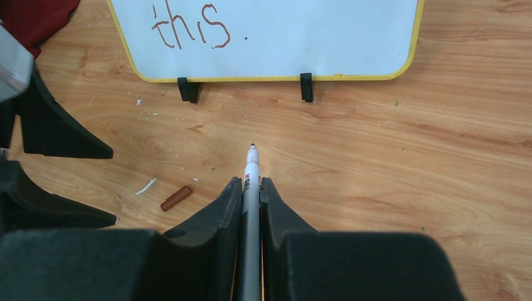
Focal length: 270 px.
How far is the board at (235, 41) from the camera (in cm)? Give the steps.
True span ≈ 34.4 cm
Edges: (122, 41), (416, 41)
Span in the image = 416 − 122 = 294 px
Depth = focal length × true span ÷ span in the image = 270 × 34.4 ÷ 294 = 31.6 cm
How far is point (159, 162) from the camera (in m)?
0.357
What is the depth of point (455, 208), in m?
0.254
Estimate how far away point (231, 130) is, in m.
0.345
